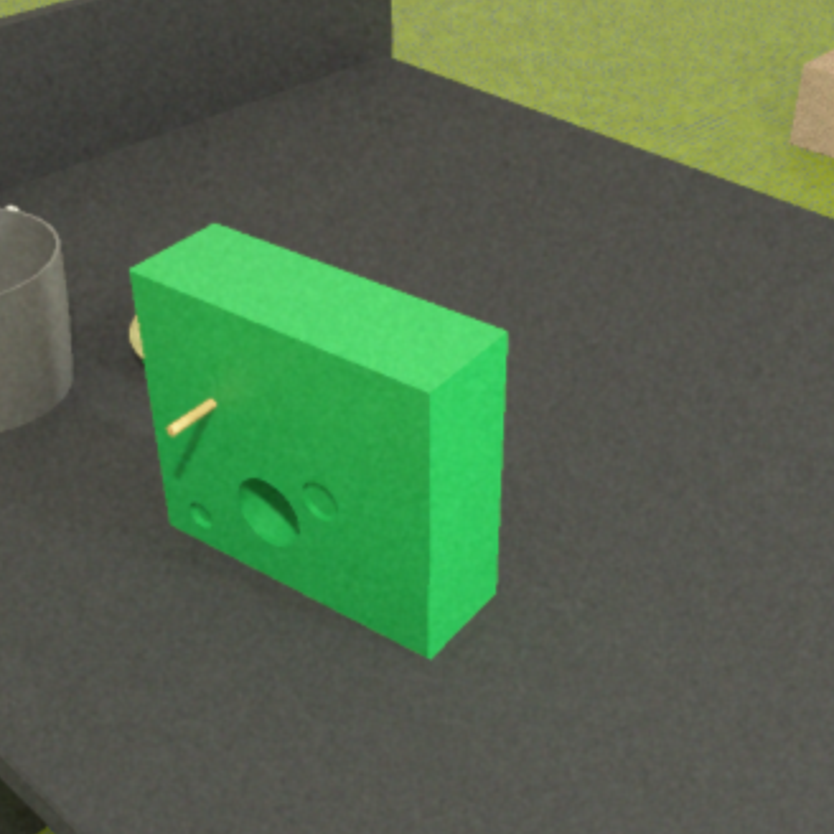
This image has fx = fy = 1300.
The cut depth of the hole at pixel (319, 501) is 0.5cm.
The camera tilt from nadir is 55 degrees.
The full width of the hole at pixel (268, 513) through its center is 4.8cm.
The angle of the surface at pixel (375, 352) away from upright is 89 degrees.
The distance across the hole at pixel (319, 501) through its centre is 2.6cm.
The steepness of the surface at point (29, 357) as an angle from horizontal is 85 degrees.
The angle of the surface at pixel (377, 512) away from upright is 0 degrees.
